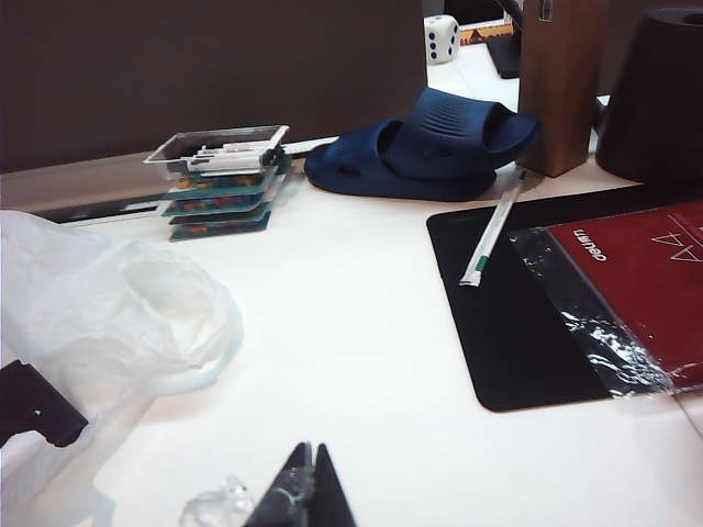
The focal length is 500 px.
How distant is the black mat at [515, 318] from the wrapped red booklet at [638, 286]?
(A) 7.3 inches (B) 4.5 inches
(B)
Give me the range from the camera to the wrapped red booklet at [638, 286].
(A) 27.0 inches (B) 17.4 inches
(B)
From this vantage point, how far off is the black mat at [515, 318]?
(A) 8.4 inches (B) 17.2 inches
(B)
The point at [539, 291] vs the point at [655, 373]: how much deeper into the scene is the first?
(A) 7.5 inches (B) 3.6 inches
(B)
Which is more close to camera, the point at [68, 112] or the bag at [99, 306]?
(A) the bag at [99, 306] (B) the point at [68, 112]
(A)
Kindly provide the distance between the bag at [99, 306] and the point at [605, 405].
(A) 10.9 inches (B) 16.7 inches
(B)
